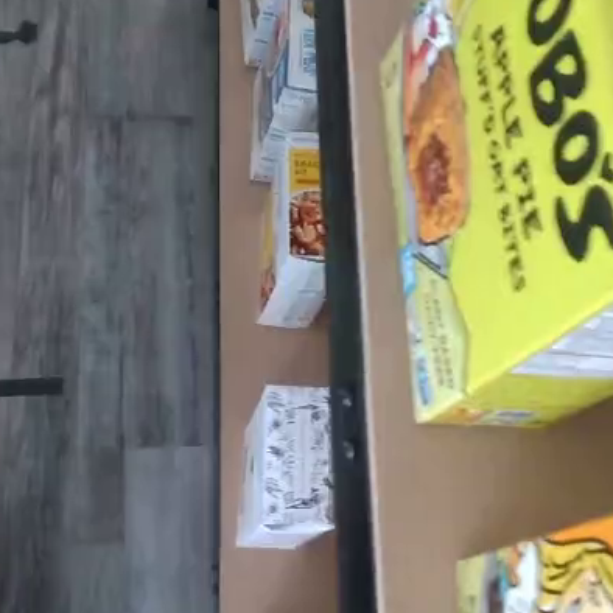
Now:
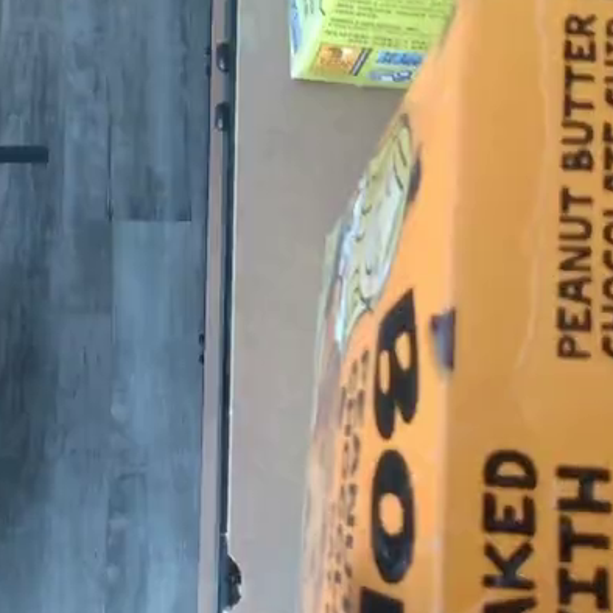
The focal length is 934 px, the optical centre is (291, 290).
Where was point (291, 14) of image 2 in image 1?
[418, 374]
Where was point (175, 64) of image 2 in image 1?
[182, 297]
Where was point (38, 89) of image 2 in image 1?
[53, 324]
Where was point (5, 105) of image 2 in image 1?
[22, 339]
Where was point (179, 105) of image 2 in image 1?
[187, 334]
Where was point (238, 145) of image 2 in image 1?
[377, 482]
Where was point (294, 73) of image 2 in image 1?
[420, 420]
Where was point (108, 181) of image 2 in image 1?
[120, 409]
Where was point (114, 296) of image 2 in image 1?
[126, 524]
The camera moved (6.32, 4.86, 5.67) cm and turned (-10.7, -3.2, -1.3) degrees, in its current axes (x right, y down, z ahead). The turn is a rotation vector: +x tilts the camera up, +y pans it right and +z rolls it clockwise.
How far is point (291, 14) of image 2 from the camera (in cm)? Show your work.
In image 1: (418, 374)
Lens distortion: small
Without the rotation = (418, 374) rotated by (10.7, 3.2, 1.3) degrees = (472, 202)
Parallax in y = 202 - 14 = 188 px
Pixels from centre = 202 - 290 = -88 px
Depth = (focal length * move down - pixels from centre * move ahead) / parallax = (934 * 4.86 - (-88) * 5.67) / 188 = (4539.24 - (-498.96)) / 188 = 5038.2 / 188 = 26.8 cm
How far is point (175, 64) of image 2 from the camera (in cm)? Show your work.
In image 1: (182, 297)
Lens distortion: small
Without the rotation = (182, 297) rotated by (10.7, 3.2, 1.3) degrees = (235, 119)
Parallax in x = 235 - 175 = 60 px
Pixels from centre = 235 - 291 = -56 px
Depth = (focal length * move right - pixels from centre * move ahead) / parallax = (934 * 6.32 - (-56) * 5.67) / 60 = (5902.88 - (-317.52)) / 60 = 6220.4 / 60 = 103.7 cm
